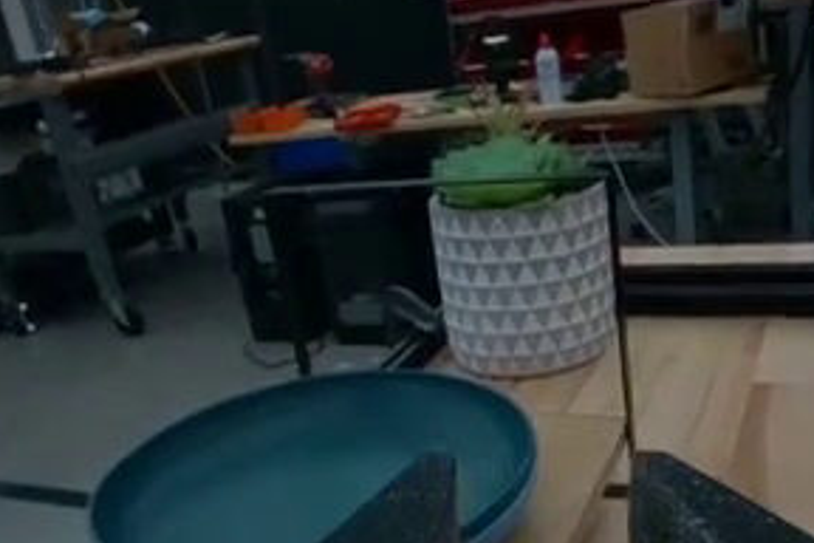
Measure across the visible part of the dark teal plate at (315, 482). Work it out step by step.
Real size ≈ 19.0 cm
Edge pixels: (92, 534), (539, 446)
Size in pixels = √((539 - 92)² + (534 - 446)²) = 456 px
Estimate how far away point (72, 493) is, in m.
2.55
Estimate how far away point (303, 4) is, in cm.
429.2
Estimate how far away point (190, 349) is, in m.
3.54
